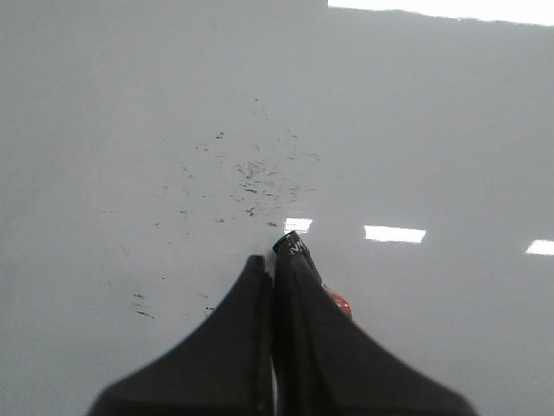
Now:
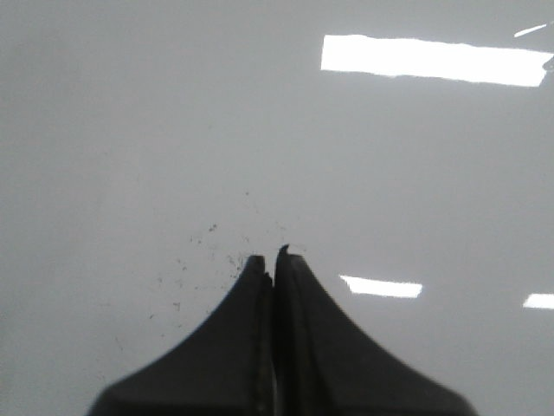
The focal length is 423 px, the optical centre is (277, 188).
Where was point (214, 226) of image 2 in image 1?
[221, 133]
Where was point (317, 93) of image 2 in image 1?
out of view
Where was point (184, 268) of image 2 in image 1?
[191, 176]
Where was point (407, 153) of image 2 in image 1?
[431, 57]
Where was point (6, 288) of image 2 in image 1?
[4, 193]
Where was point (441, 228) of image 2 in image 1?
[465, 137]
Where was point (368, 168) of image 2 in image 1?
[388, 73]
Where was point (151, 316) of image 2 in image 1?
[158, 224]
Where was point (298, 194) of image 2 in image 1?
[311, 100]
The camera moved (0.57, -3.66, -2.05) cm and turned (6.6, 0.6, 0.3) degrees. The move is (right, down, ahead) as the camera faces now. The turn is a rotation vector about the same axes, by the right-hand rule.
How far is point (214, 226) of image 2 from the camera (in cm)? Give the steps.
Match in image 1: (221, 133)
Lens distortion: small
Corrected for the turn = (221, 133) rotated by (-6.6, -0.6, -0.3) degrees = (217, 182)
Parallax in y = 182 − 226 = -44 px
Pixels from centre = 182 − 188 = -6 px
Depth = (focal length × move down − pixels from centre × move ahead) / parallax = (423 × (-3.66) − (-6) × (-2.05)) / (-44) = (-1548.18 − 12.3) / (-44) = -1560.48 / (-44) = 35.5 cm
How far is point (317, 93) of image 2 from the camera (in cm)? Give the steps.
Match in image 1: out of view, so can't triangulate
Depth ≈ 39.7 cm
